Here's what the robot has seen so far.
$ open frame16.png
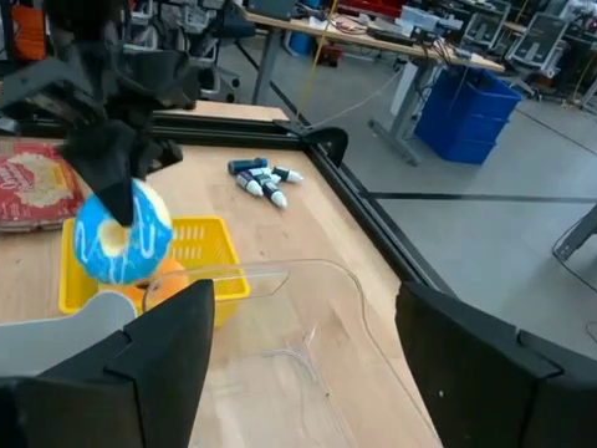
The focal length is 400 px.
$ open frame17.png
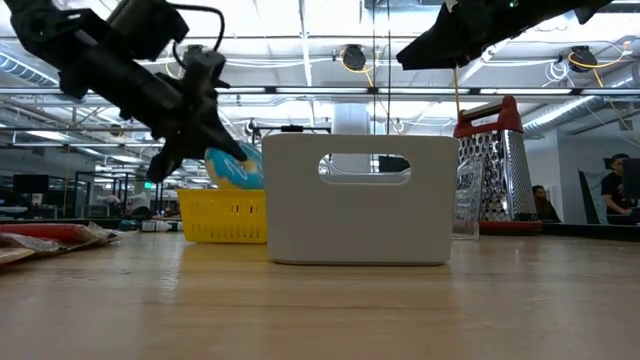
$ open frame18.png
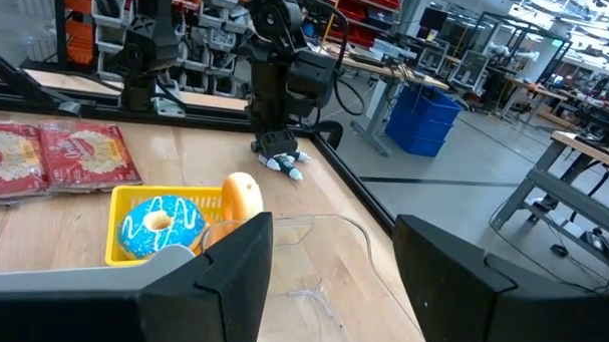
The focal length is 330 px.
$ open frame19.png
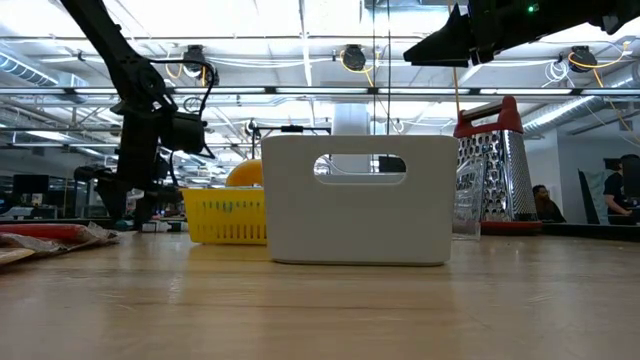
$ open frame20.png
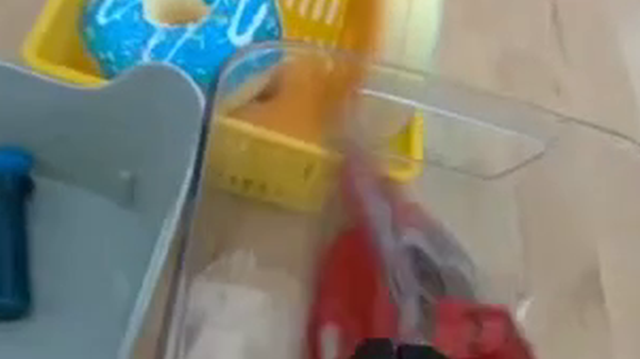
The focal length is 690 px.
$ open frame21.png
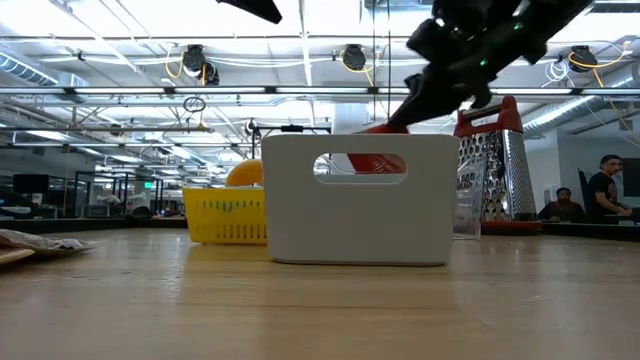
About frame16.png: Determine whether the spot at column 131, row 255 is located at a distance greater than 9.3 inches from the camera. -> yes
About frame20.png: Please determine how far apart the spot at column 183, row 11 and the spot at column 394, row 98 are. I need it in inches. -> 3.6 inches
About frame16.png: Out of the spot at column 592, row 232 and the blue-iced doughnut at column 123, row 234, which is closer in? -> the blue-iced doughnut at column 123, row 234
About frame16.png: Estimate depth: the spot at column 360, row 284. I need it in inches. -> 19.2 inches
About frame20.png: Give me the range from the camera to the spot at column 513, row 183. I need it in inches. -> 14.3 inches
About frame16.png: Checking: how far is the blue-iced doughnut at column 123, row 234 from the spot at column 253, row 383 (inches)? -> 6.6 inches
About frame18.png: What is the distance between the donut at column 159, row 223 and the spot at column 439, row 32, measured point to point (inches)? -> 223.6 inches
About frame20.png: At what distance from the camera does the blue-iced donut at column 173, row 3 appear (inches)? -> 11.2 inches
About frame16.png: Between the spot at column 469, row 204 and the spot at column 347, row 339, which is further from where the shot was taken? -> the spot at column 469, row 204
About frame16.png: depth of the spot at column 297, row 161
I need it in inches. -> 27.4 inches
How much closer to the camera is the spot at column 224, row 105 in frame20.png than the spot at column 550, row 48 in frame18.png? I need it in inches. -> 183.3 inches
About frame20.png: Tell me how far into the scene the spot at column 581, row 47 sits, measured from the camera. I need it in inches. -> 18.0 inches
